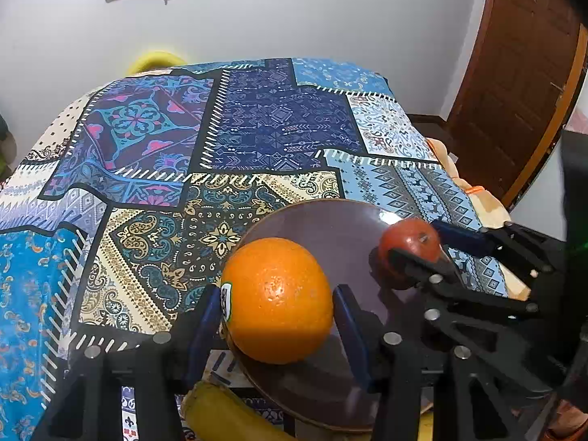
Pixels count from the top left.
> How far should the jaws open to grab the large orange seen at [278, 301]? Roughly is fine. Don't use digits.
five centimetres
> Which of the two, the large orange seen at [278, 301] or the patchwork tablecloth seen at [157, 168], is further from the camera?
the patchwork tablecloth
> The yellow banana seen at [262, 439] or the dark purple-brown plate seen at [343, 232]: which one is farther away from the camera?
the dark purple-brown plate
> What's the straight distance from the patchwork tablecloth seen at [157, 168] over to the large orange seen at [278, 301]? Roughly is fine. Don't use digits.
twenty-two centimetres
